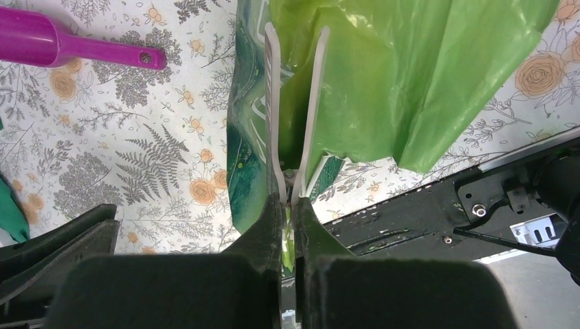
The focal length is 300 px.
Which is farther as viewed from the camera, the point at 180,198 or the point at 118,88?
the point at 180,198

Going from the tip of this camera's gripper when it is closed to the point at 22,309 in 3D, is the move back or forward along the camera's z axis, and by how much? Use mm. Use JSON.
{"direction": "forward", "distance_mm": 76}

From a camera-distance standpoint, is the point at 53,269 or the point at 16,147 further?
the point at 16,147

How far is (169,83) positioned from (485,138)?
36.7 cm

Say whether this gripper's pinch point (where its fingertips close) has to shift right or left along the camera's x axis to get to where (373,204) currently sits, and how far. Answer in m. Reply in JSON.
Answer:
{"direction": "right", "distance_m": 0.101}

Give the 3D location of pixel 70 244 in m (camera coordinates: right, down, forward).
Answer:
(-0.175, 0.060, 0.230)

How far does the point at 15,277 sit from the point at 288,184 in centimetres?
23.8

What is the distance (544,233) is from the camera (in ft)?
1.093

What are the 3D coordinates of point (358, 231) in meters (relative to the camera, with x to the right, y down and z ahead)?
(0.086, 0.083, 0.386)

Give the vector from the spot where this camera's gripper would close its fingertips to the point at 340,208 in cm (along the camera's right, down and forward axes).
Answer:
(6.1, 3.3, 23.0)

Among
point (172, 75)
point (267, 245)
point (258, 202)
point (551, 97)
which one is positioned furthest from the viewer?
point (172, 75)

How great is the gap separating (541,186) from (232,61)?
0.347 m

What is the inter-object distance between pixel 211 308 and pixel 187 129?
1.249 ft

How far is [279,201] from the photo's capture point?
0.133 meters

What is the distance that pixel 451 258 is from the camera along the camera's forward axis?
0.368 meters

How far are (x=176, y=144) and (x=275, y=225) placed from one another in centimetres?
33.3

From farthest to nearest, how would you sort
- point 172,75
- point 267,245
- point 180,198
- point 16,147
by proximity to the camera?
point 16,147 > point 180,198 > point 172,75 > point 267,245

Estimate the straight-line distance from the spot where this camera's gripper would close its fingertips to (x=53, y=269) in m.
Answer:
0.211

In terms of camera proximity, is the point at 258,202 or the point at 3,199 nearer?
the point at 258,202

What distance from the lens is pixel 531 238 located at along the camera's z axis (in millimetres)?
338

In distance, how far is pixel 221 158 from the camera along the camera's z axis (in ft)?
1.277

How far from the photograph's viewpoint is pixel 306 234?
0.095m

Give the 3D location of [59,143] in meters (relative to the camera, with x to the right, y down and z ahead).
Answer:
(-0.352, -0.037, 0.441)

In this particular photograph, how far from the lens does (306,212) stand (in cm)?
11.8

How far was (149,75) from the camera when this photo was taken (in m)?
0.365

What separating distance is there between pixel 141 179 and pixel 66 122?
0.133m

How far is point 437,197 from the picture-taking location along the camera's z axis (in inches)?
13.60
